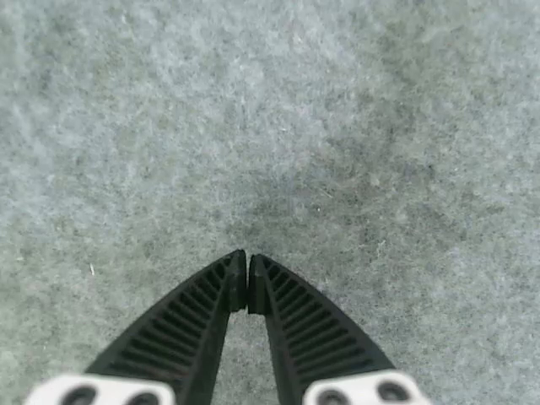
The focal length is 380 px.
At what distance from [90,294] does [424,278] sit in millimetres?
127

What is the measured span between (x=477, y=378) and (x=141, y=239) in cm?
14.7

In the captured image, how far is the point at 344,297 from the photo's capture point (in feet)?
0.487

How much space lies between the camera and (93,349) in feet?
0.452

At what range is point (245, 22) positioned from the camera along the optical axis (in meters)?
0.137

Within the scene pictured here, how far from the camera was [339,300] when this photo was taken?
0.487ft

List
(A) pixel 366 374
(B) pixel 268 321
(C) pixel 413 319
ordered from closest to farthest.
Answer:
1. (A) pixel 366 374
2. (B) pixel 268 321
3. (C) pixel 413 319

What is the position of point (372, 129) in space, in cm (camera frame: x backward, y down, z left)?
(-14.5, -2.8, -3.6)

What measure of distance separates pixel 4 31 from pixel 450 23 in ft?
0.524

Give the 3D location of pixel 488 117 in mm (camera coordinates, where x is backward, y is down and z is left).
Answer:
(-151, -34, -83)

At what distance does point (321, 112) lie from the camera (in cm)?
14.2

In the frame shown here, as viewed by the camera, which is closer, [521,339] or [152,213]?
[152,213]

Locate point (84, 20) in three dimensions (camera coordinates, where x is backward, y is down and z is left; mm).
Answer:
(-130, -62, 66)

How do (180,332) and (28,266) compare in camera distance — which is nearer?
(180,332)

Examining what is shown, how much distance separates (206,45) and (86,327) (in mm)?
110

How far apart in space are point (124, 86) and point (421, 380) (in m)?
0.160

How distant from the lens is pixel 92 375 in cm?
7.5

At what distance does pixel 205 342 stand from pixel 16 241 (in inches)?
3.43

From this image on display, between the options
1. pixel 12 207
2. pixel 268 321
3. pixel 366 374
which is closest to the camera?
pixel 366 374

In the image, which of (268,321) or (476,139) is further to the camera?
(476,139)

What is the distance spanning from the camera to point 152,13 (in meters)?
0.133

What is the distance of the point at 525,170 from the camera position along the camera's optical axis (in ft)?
0.509

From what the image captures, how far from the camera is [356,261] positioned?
0.148m
